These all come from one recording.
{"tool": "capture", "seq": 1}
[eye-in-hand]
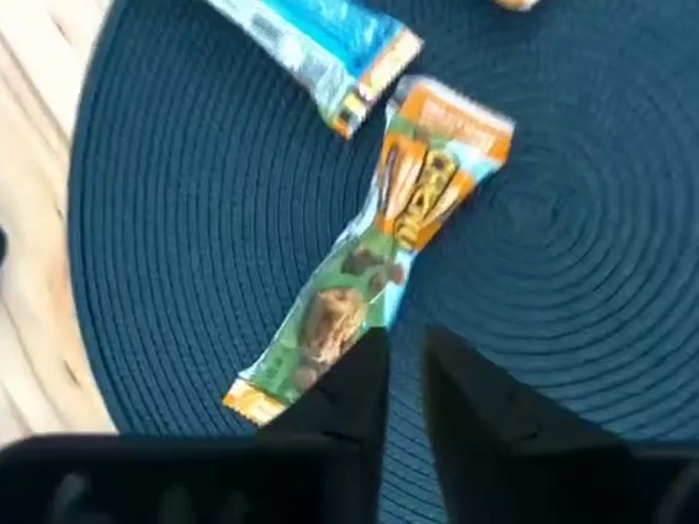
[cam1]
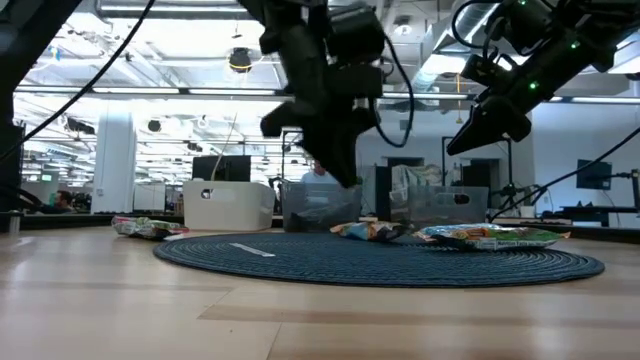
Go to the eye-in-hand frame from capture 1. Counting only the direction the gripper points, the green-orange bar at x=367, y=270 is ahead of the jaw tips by 6.4 centimeters.
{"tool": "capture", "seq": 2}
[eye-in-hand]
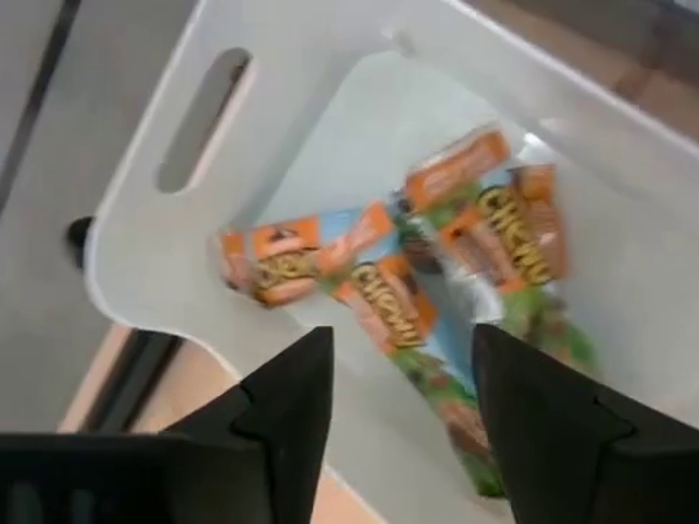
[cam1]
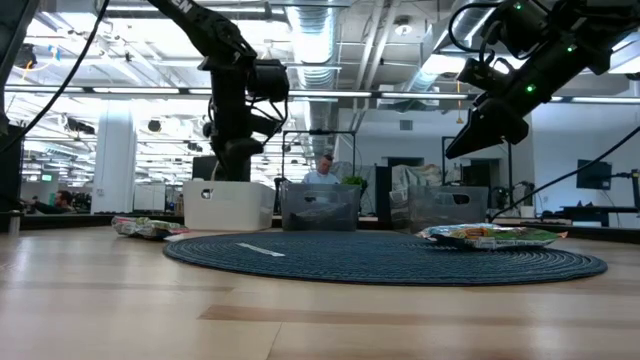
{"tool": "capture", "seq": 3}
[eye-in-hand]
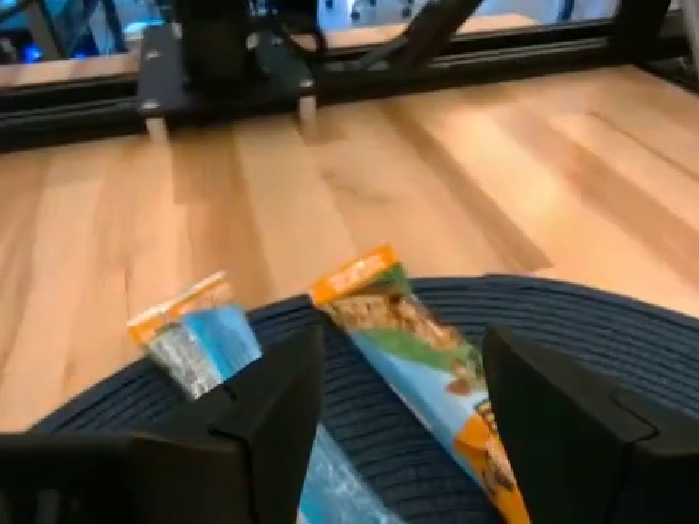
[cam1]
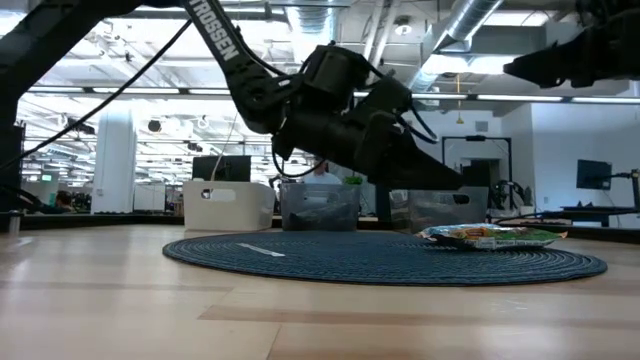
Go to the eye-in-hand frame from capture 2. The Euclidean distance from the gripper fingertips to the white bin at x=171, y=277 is 10.5 centimeters.
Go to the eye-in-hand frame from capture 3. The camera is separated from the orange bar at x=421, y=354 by 16.3 centimeters.
